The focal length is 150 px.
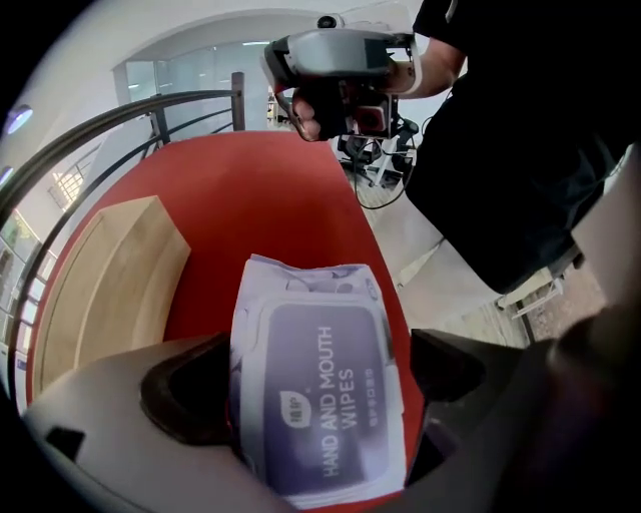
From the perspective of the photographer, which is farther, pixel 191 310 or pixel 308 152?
pixel 308 152

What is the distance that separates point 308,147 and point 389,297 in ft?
1.573

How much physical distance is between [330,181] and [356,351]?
0.989ft

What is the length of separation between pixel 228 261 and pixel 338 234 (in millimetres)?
145

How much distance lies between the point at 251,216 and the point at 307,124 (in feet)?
0.480

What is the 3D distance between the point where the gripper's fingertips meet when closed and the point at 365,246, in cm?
12.5

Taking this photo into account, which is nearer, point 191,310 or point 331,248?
point 191,310

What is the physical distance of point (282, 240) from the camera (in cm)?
18.8

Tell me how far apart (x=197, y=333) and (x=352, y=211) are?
0.261m

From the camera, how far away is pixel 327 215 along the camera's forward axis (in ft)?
0.751

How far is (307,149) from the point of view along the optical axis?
403 millimetres

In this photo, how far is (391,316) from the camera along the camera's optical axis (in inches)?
6.00

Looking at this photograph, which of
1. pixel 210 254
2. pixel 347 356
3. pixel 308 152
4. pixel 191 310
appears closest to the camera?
pixel 347 356

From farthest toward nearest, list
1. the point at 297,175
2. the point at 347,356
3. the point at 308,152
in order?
the point at 308,152 → the point at 297,175 → the point at 347,356

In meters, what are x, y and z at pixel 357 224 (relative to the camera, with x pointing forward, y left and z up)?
(0.227, -0.053, 0.048)

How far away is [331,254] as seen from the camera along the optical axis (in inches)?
7.34

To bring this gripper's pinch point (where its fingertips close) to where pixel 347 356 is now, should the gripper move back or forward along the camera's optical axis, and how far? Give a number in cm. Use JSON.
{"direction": "back", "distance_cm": 3.8}

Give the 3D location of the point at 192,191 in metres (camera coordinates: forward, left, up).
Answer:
(0.227, 0.252, 0.125)

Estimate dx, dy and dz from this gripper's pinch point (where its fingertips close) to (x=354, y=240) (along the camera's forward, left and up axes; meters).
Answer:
(0.097, -0.036, 0.075)

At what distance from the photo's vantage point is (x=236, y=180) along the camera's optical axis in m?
0.258

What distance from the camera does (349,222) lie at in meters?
0.227

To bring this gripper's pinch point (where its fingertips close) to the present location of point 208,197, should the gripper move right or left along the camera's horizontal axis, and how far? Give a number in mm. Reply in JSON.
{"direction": "left", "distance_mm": 209}

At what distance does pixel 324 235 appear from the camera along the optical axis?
0.203 meters

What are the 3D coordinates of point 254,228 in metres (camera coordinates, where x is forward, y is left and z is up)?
(0.194, 0.092, 0.037)

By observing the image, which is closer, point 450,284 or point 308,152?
point 450,284

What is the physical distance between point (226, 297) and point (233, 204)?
6.06 inches

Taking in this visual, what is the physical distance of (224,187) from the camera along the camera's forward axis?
0.789 ft
